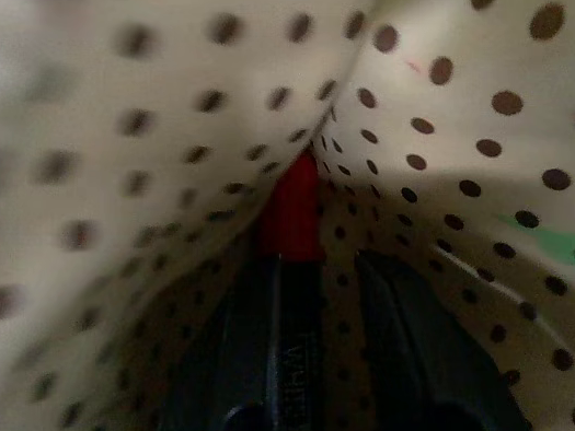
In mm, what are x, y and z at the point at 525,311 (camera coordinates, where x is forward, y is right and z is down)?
(84, 48, 19)

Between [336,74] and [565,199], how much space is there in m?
0.043

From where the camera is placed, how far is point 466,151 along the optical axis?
0.074m

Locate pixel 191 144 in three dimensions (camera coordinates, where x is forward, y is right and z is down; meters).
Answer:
(0.066, -0.015, -0.011)

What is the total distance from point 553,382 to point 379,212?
0.160 ft

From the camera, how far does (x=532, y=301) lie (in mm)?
82

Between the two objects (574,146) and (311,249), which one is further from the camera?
(311,249)

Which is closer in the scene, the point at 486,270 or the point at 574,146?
the point at 574,146

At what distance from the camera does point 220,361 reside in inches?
2.57

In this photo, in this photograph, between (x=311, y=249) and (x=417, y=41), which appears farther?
(x=311, y=249)

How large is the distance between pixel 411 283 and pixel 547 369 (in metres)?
0.033

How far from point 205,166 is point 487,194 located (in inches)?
1.97

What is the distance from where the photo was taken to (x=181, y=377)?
2.51 inches

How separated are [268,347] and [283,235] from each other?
3.2cm

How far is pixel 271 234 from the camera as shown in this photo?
0.318 ft

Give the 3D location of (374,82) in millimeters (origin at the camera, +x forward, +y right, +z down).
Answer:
(76, 15, -23)

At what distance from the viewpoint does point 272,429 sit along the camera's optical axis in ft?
0.196

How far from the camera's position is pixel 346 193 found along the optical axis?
4.20 inches

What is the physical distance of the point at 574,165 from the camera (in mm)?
65

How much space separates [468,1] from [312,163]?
0.176 ft

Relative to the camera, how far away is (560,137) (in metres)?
0.064
